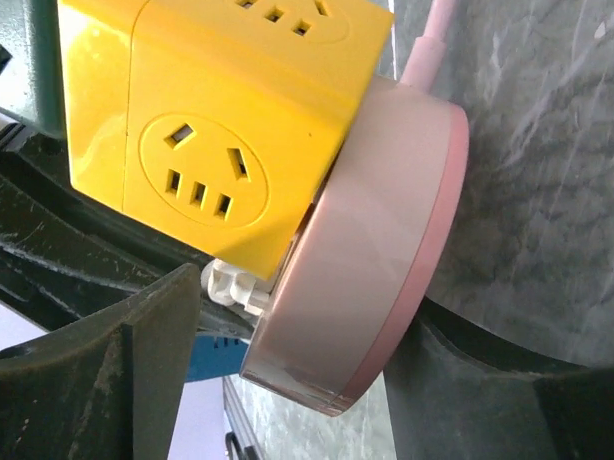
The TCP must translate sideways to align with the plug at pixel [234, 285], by 2 centimetres to the left.
